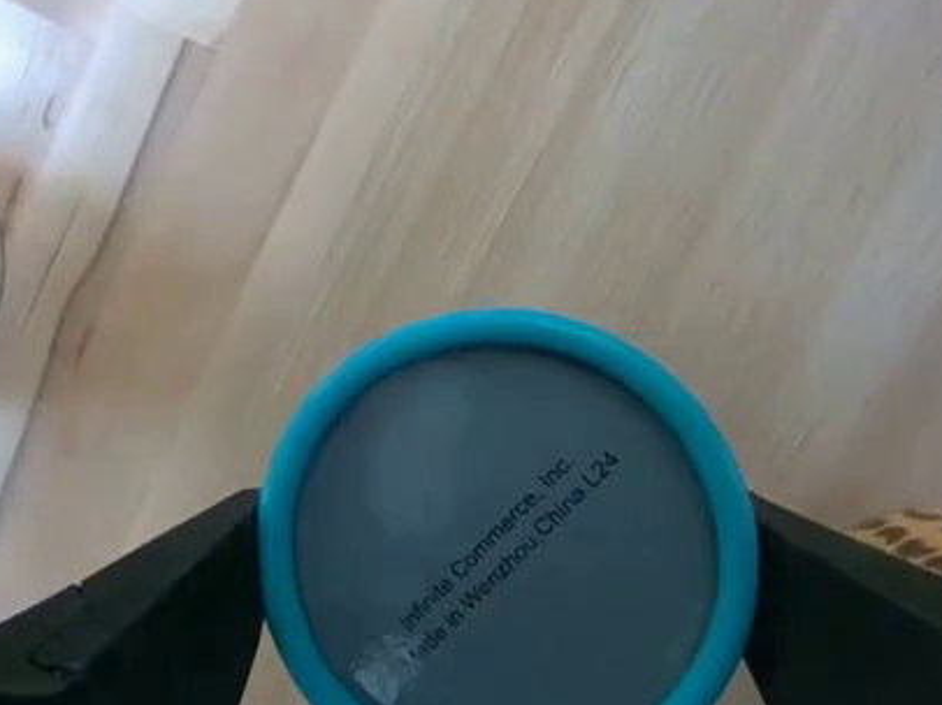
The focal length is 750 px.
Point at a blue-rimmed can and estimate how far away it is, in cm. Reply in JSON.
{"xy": [509, 522], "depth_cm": 9.5}
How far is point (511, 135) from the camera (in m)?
0.176
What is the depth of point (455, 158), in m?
0.179
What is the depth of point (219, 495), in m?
0.243
